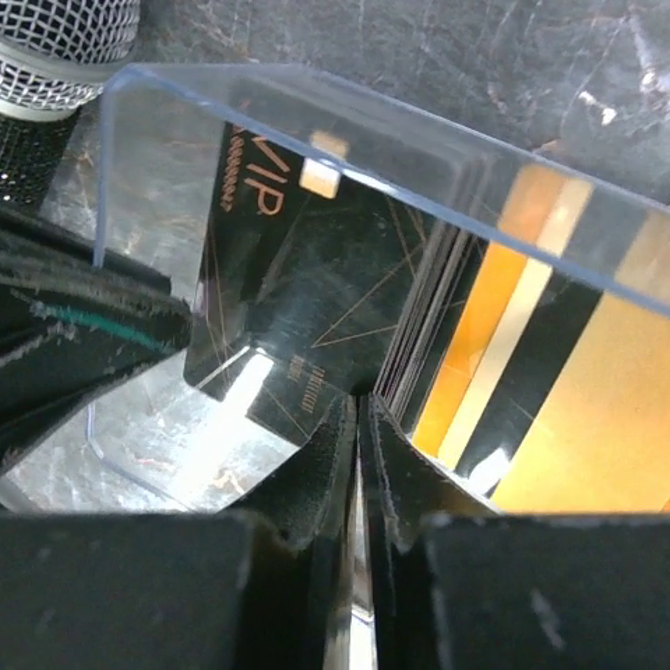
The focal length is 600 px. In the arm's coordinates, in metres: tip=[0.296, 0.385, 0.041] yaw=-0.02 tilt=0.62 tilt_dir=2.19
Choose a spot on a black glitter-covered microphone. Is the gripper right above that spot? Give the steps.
Black glitter-covered microphone: at (20, 59)
Going straight down, the gripper lands at: (402, 358)
Gap right in the picture ≈ -0.077 m
Gap up in the picture ≈ 0.079 m
Picture right, in the arm's axes = (cos(yaw), sin(yaw)) = (cos(-0.02), sin(-0.02)) = (1.000, -0.020)
Picture up, in the arm's axes = (-sin(yaw), cos(yaw)) = (0.020, 1.000)
Move = gap right · picture right + gap up · picture up = -0.077 · (1.000, -0.020) + 0.079 · (0.020, 1.000) = (-0.075, 0.081) m
New position = tip + move = (0.296, 0.385) + (-0.075, 0.081) = (0.221, 0.466) m
Length of the move = √((-0.075)² + 0.081²) = 0.110 m
Lined up (within 0.02 m)? 0.110 ≥ 0.02, so no
